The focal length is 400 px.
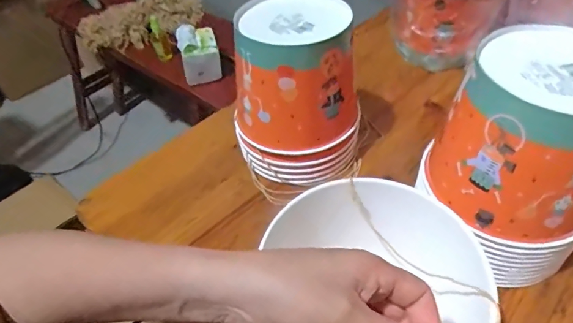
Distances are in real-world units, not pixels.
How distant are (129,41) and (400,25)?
0.952m

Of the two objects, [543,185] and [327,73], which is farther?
[327,73]

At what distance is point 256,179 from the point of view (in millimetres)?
527

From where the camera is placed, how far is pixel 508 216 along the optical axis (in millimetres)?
341

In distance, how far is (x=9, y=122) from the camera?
175.1cm

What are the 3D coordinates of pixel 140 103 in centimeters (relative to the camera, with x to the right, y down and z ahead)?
(-63.7, -25.3, 174.0)

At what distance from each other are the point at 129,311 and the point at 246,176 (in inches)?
11.36

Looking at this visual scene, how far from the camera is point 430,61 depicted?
669mm

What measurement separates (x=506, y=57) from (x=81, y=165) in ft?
5.448

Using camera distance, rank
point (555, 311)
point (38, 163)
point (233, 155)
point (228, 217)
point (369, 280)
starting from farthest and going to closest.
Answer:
point (38, 163)
point (233, 155)
point (228, 217)
point (555, 311)
point (369, 280)

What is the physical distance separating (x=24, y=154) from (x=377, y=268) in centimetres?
179.5

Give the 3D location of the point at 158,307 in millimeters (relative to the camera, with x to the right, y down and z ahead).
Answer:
(-81, 92, 250)

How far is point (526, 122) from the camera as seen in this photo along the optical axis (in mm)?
297

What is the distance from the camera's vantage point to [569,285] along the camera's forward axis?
401mm

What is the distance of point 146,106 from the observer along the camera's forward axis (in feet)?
5.741

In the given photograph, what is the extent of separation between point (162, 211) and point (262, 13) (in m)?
0.274

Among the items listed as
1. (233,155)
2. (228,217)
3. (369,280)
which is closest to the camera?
(369,280)

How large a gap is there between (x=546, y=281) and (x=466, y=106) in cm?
21.5

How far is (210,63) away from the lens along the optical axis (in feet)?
3.482

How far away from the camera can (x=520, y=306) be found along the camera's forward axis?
0.393 meters

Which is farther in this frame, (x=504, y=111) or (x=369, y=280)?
(x=504, y=111)

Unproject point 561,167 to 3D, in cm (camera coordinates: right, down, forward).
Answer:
(20.6, 0.4, 29.7)

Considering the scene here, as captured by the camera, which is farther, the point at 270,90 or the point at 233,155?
the point at 233,155
